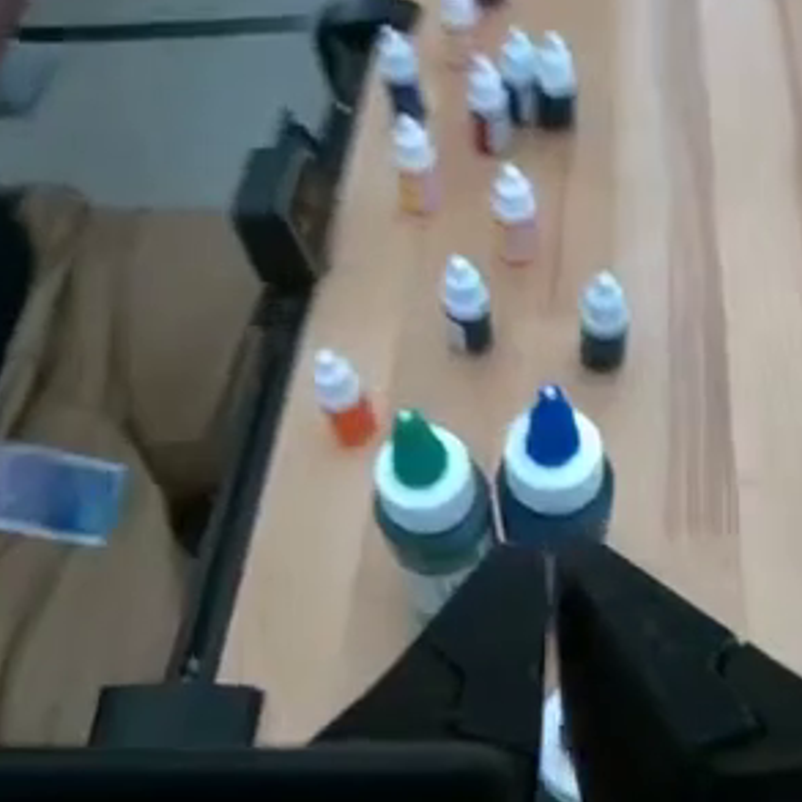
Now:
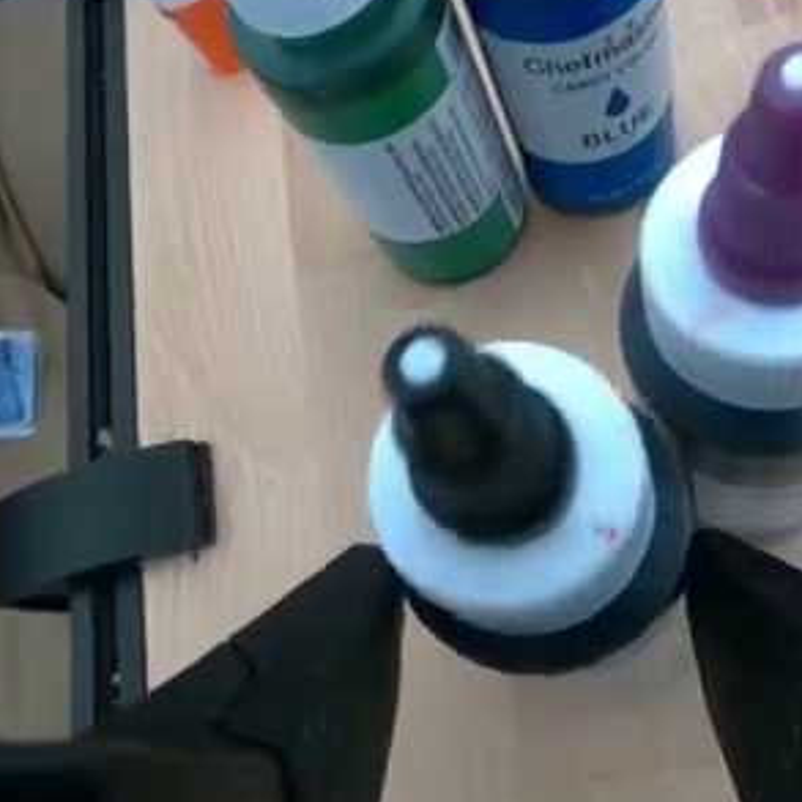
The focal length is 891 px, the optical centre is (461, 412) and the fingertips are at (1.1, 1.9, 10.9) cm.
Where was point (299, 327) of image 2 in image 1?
[348, 628]
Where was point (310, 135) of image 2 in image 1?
[398, 560]
